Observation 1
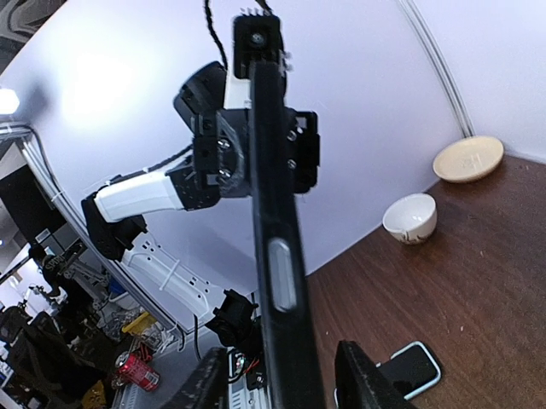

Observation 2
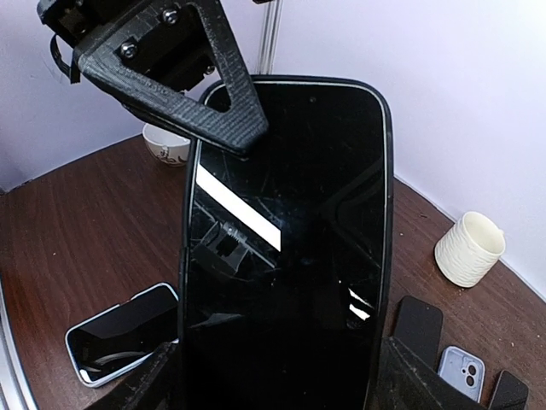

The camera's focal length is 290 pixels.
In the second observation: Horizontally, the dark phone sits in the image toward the right.
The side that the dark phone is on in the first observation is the right.
